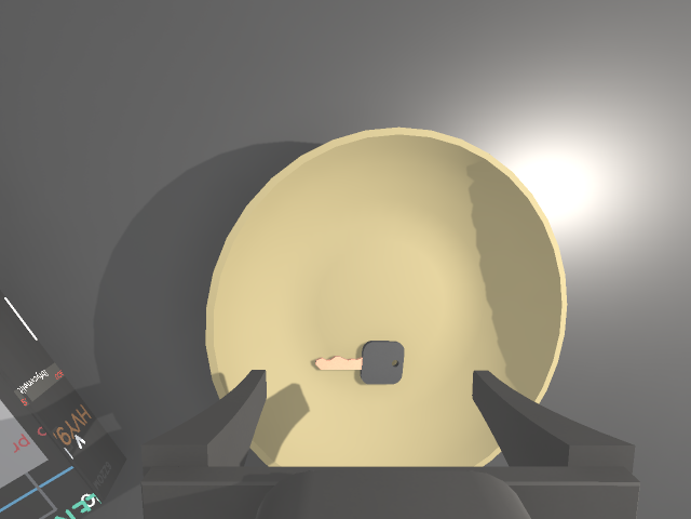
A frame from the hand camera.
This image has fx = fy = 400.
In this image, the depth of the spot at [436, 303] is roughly 21.6 cm.
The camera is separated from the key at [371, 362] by 20.8 cm.
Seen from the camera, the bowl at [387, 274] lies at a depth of 20.8 cm.
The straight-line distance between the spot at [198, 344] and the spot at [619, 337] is 25.3 cm.
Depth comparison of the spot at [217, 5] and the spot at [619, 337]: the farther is the spot at [619, 337].
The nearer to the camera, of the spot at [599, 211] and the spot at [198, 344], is the spot at [198, 344].
